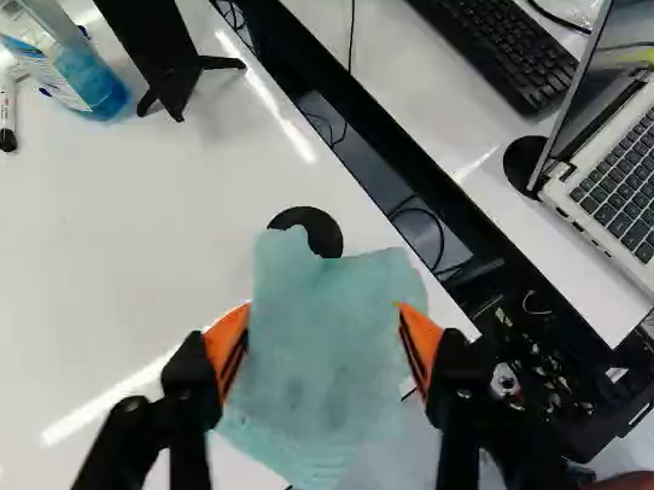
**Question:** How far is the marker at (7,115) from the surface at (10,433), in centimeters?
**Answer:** Just about 38.8 centimeters.

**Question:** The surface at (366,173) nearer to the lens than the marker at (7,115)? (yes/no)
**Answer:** no

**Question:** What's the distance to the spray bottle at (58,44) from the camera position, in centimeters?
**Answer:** Estimated at 28.7 centimeters.

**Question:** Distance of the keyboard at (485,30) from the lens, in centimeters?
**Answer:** It's about 38.3 centimeters away.

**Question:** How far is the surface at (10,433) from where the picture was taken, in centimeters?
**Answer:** 25.4 centimeters or so.

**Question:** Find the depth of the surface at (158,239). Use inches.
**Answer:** Roughly 12.7 inches.

